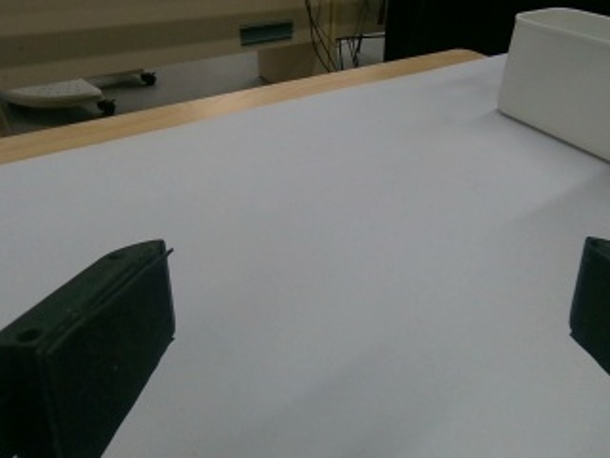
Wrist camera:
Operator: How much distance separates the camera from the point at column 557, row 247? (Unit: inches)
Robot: 10.6 inches
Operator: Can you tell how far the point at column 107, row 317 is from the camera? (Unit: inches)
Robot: 2.7 inches
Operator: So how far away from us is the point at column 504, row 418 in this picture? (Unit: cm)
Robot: 17.9 centimeters
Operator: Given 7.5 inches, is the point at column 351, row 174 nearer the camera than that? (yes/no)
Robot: No
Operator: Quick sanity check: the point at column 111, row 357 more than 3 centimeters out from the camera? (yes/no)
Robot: Yes
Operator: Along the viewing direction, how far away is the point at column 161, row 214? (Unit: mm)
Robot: 290 millimeters
